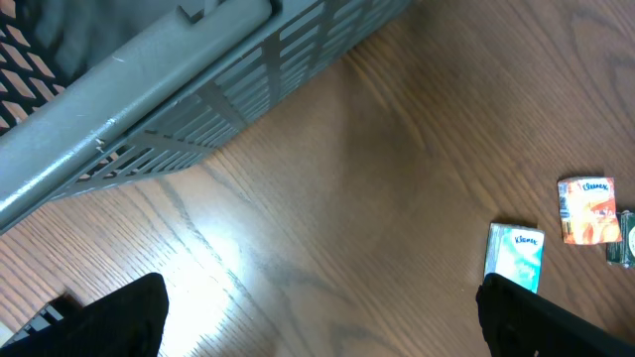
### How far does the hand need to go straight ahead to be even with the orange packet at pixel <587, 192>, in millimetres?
243 millimetres

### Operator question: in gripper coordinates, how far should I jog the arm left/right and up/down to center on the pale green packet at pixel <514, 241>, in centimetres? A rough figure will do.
Right by 21 centimetres, down by 14 centimetres

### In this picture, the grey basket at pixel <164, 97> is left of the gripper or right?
Left

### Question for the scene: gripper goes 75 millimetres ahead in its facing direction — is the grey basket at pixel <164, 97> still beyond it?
No

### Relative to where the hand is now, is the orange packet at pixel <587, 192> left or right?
Right

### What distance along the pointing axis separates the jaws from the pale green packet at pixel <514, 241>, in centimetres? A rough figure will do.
21 centimetres

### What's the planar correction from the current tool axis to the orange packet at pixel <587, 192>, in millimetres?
Right by 299 millimetres, down by 97 millimetres

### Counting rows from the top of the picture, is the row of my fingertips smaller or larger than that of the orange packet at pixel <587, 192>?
Larger

